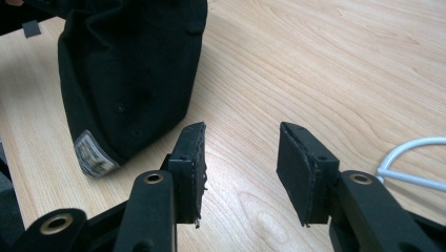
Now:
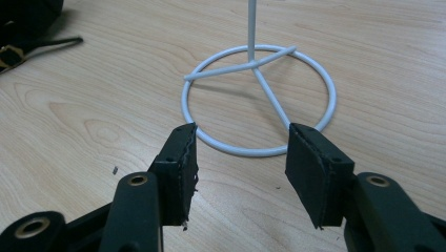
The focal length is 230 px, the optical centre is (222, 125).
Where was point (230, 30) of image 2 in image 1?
[421, 103]
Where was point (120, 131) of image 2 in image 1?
[290, 229]
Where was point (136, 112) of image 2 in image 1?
hidden
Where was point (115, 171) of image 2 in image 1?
out of view
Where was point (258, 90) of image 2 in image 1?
out of view
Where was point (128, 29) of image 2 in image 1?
[277, 63]
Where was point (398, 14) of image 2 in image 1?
out of view
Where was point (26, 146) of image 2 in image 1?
hidden
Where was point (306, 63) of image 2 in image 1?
out of view
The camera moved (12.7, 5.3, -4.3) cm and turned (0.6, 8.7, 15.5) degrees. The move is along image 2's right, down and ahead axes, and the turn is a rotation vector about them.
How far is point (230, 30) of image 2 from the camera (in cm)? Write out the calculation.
Same point in image 1: (421, 103)
Lens distortion: small
With the camera's turn undone = (421, 103) rotated by (-0.6, -8.7, -15.5) degrees = (356, 65)
Shift in x = 356 - 230 = 126 px
Pixels from centre = 356 - 222 = 134 px
Depth = (focal length × move right - pixels from centre × move ahead) / shift = (230 × 12.7 - 134 × (-4.3)) / 126 = (2921 - (-576.2)) / 126 = 3497.2 / 126 = 27.8 cm
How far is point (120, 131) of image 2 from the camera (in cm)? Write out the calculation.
Same point in image 1: (290, 229)
Lens distortion: small
With the camera's turn undone = (290, 229) rotated by (-0.6, -8.7, -15.5) degrees = (278, 211)
Shift in x = 278 - 120 = 158 px
Pixels from centre = 278 - 222 = 56 px
Depth = (focal length × move right - pixels from centre × move ahead) / shift = (230 × 12.7 - 56 × (-4.3)) / 158 = (2921 - (-240.8)) / 158 = 3161.8 / 158 = 20.0 cm
